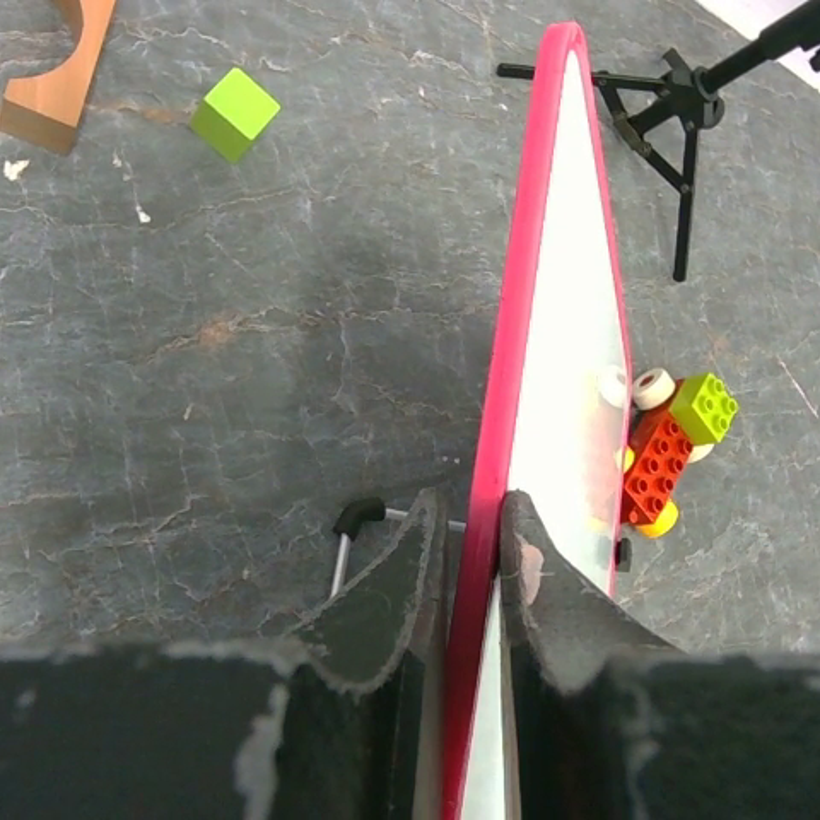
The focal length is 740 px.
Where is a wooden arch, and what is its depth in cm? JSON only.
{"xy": [55, 77], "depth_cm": 27.6}
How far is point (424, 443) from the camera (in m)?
0.372
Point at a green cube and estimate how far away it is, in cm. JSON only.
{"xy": [236, 111], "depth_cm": 31.7}
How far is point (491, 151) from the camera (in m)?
0.434
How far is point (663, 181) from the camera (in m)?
0.533
